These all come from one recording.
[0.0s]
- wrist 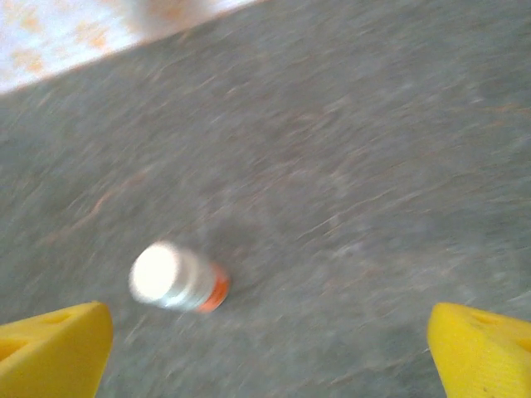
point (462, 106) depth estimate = 292mm
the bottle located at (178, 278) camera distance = 235mm
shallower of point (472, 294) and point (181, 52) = point (472, 294)
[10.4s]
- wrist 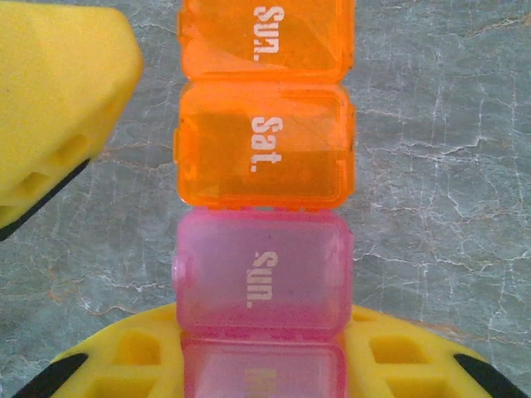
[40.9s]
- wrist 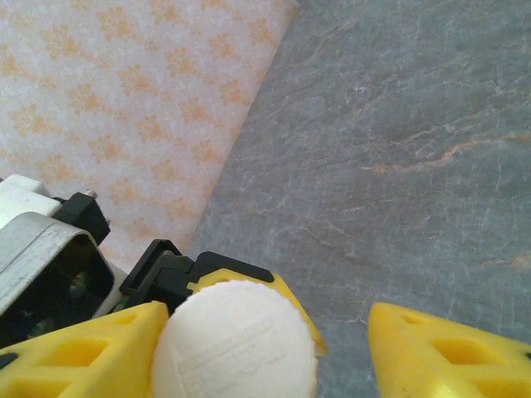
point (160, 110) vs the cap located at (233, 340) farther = point (160, 110)
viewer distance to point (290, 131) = 531mm
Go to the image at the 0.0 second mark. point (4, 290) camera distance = 401mm
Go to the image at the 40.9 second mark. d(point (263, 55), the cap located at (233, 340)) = 717mm
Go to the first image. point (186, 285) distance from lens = 243mm
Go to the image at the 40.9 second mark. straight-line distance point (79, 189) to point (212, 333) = 649mm
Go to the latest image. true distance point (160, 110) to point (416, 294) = 566mm
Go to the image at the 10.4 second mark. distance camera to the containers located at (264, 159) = 72mm
